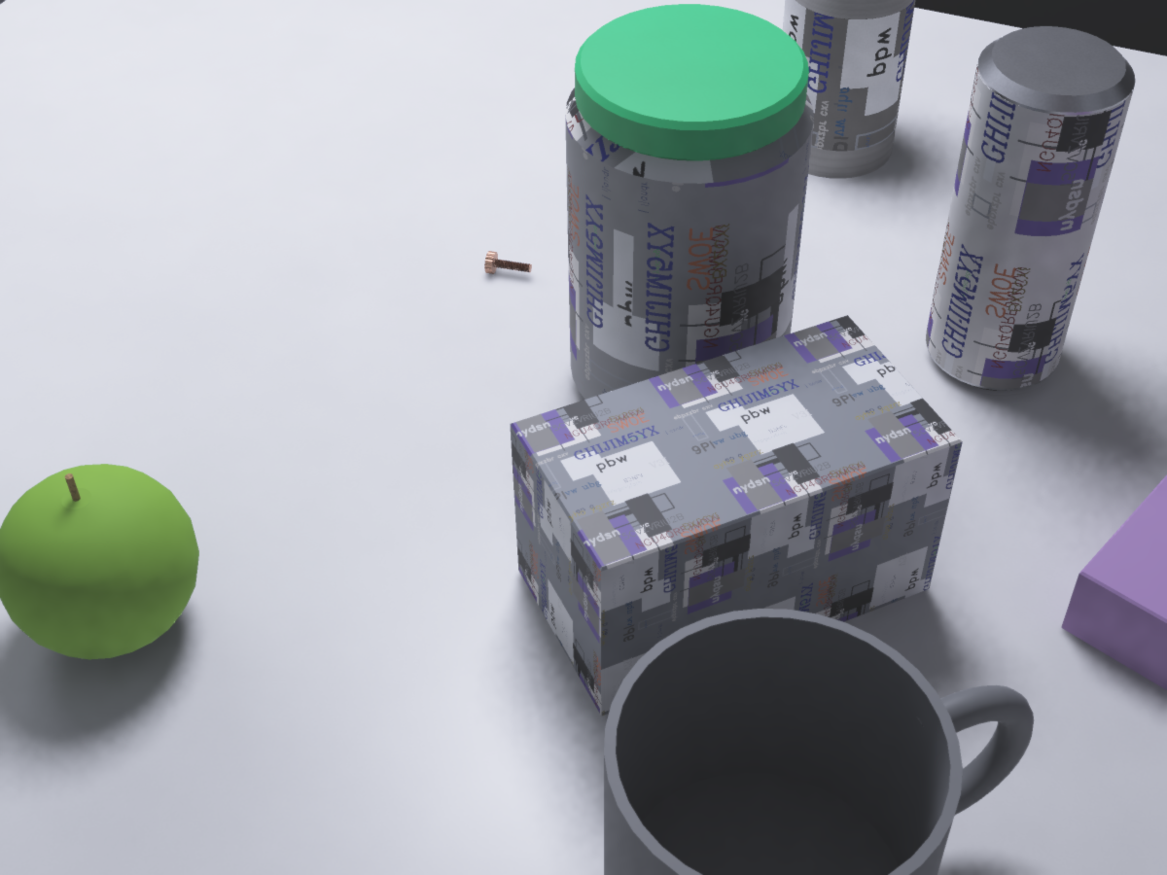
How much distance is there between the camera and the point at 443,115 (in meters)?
0.756

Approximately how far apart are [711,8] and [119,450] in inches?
10.82

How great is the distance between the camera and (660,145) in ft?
1.647

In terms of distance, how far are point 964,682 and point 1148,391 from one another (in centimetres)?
17.0

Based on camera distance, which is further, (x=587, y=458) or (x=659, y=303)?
(x=659, y=303)

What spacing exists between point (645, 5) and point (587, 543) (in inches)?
17.87

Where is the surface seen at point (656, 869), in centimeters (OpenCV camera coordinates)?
(1.8, 10.6, 38.2)

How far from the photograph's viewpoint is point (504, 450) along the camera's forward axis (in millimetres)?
592

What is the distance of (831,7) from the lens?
0.658m

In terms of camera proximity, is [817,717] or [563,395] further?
[563,395]

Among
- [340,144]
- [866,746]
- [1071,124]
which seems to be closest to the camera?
[866,746]

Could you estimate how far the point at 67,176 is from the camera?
2.371 feet

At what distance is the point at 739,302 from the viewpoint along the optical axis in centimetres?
54.7

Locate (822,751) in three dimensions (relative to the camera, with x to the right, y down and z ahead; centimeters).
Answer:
(7.2, 9.4, 46.7)

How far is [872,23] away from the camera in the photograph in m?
0.661

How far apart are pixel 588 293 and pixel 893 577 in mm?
147

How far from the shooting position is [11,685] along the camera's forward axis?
0.516 metres
